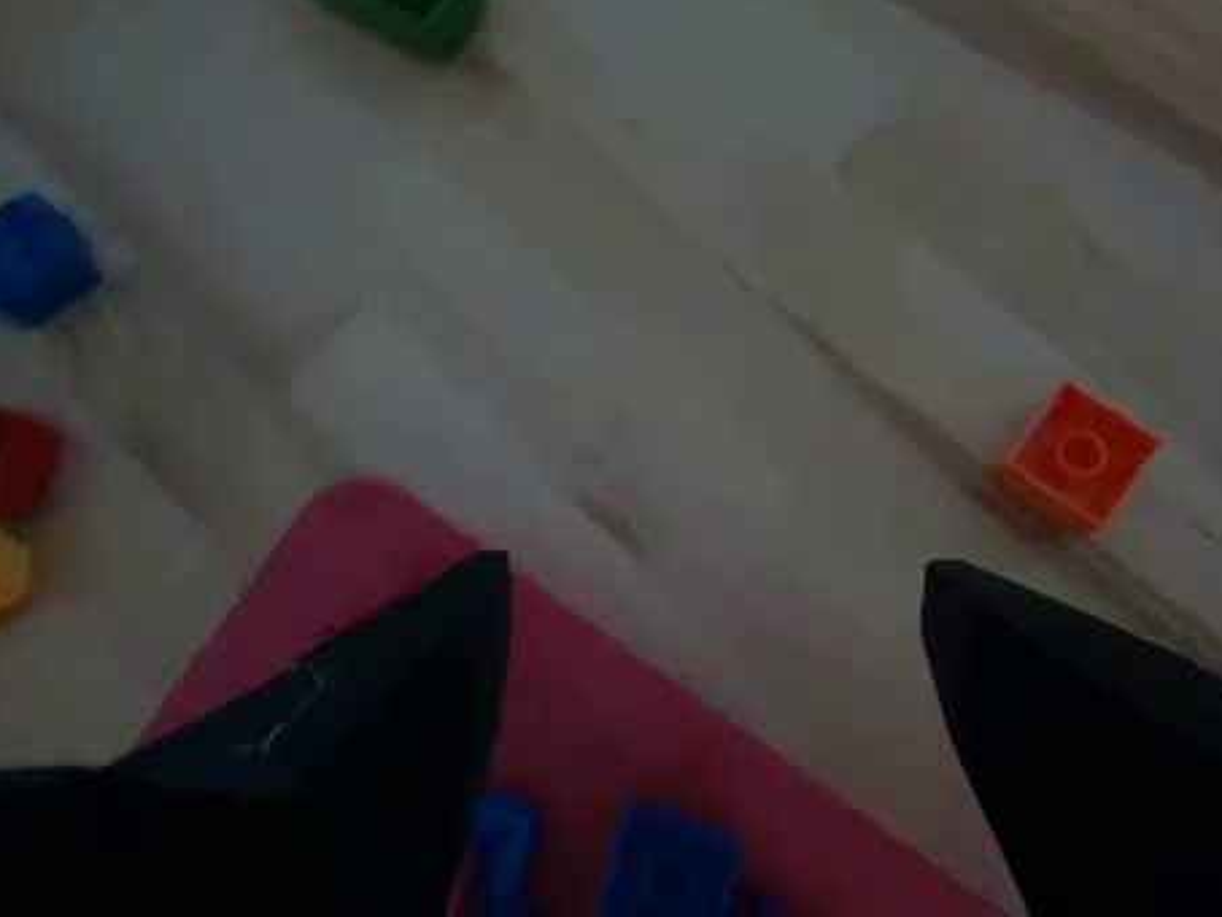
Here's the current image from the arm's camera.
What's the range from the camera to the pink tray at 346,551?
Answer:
213 millimeters
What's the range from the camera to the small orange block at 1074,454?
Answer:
248 millimeters
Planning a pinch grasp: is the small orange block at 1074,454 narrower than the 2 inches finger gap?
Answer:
yes
